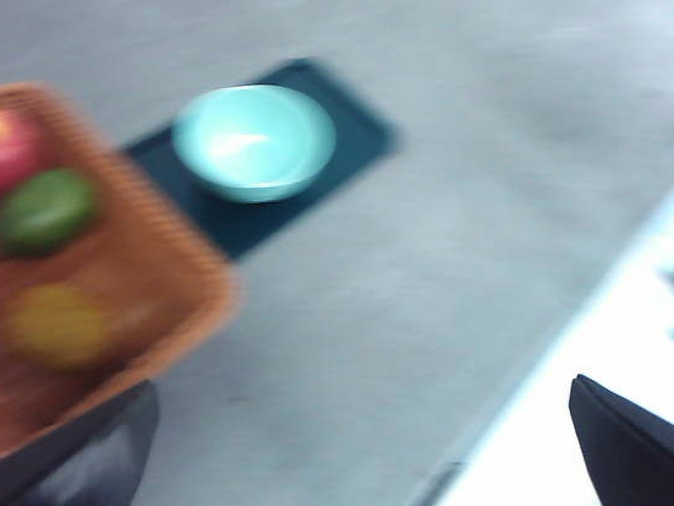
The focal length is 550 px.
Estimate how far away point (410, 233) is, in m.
0.549
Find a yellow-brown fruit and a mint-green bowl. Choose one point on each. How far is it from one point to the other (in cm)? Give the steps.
Yellow-brown fruit: pixel (58, 322), depth ~ 38.5 cm
Mint-green bowl: pixel (256, 142), depth ~ 56.3 cm
Offset in the image plane ~ 19.1 cm
Depth offset = 56.3 - 38.5 = 17.8 cm
Distance = sqrt(offset in the image plane**2 + depth offset**2) = sqrt(19.1**2 + 17.8**2) = 26.1 cm
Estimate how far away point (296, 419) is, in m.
0.437
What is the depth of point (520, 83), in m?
0.699
